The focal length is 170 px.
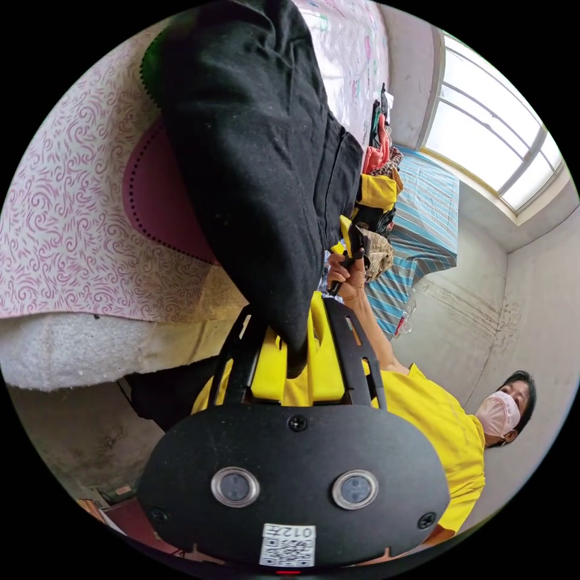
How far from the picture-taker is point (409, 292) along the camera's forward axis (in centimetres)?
103.7

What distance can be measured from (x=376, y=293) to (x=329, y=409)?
1.187 metres

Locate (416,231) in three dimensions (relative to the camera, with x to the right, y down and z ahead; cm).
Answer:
(91.7, -47.0, 100.3)

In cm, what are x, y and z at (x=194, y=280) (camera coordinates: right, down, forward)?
(-7.1, -1.1, 11.2)

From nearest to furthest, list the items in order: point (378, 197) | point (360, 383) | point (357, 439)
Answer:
1. point (357, 439)
2. point (360, 383)
3. point (378, 197)

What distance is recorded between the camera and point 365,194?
0.589 metres

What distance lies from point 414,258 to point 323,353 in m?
1.330

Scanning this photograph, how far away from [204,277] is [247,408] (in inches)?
3.98

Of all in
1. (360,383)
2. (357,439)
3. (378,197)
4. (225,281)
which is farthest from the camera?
(378,197)

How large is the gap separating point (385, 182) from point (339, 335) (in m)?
0.787

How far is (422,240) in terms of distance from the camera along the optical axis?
3.297 ft

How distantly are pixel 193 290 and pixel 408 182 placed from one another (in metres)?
1.664

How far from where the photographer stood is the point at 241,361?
73 mm

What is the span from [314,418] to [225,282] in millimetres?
129

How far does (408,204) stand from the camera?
101.0cm

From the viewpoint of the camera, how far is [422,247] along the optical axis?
1.025m

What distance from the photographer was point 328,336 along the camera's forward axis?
8.6 centimetres

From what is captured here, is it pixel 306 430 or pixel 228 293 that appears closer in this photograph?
pixel 306 430

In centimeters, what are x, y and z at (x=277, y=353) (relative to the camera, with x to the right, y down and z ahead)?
(-0.7, 2.7, 7.8)

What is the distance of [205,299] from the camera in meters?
0.130

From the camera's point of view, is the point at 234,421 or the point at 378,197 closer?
the point at 234,421

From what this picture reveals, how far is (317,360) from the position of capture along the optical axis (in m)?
0.075
